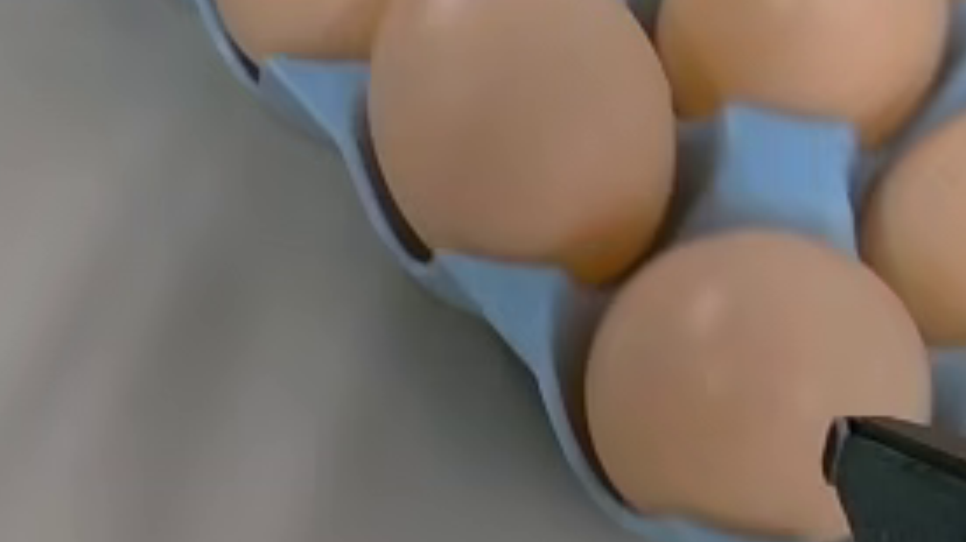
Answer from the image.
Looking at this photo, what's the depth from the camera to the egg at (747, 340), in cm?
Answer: It's 15.8 cm away.
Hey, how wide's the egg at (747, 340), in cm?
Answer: 3.9 cm or so.
